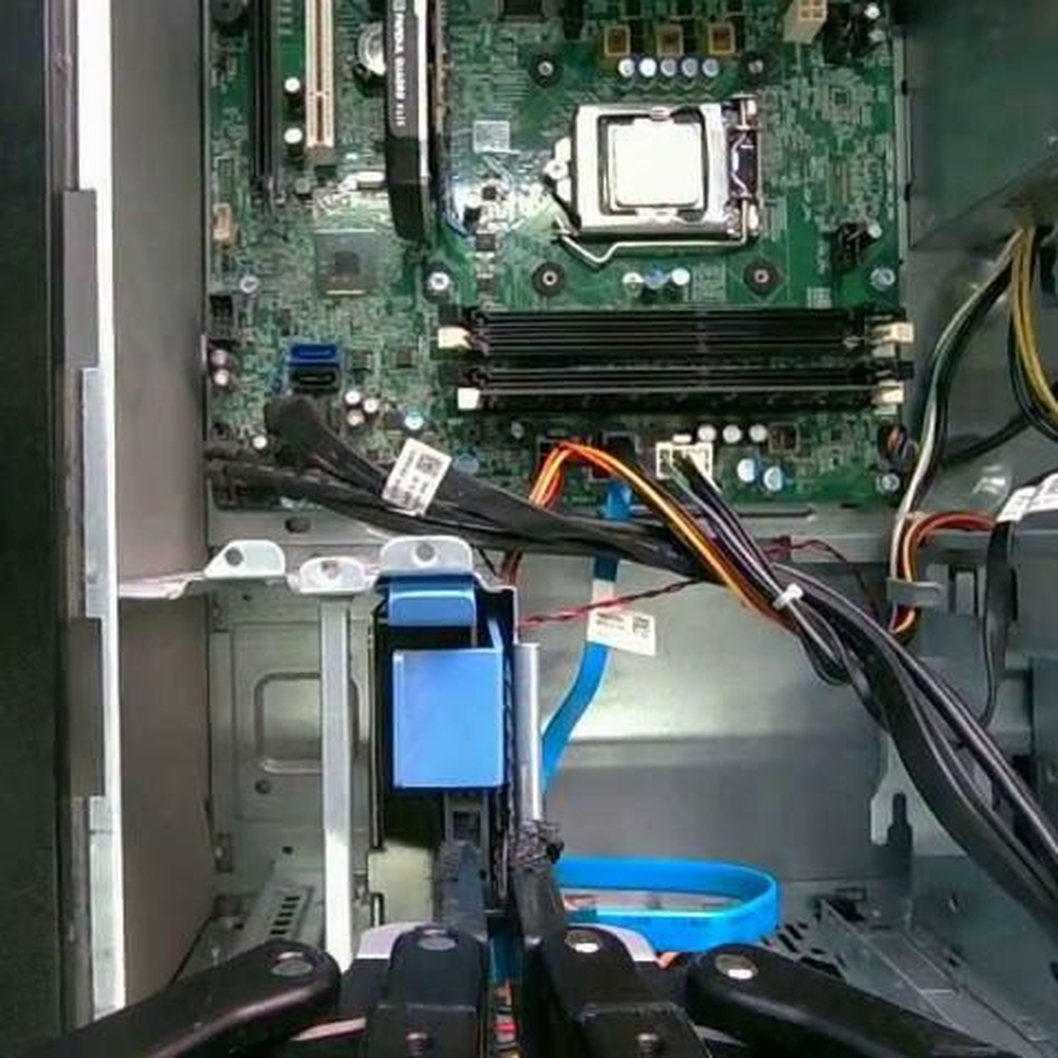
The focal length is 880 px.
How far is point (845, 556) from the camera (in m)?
0.310
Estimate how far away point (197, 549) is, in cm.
29.6
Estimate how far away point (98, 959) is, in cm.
15.5
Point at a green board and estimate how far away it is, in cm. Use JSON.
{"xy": [829, 115], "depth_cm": 30.7}
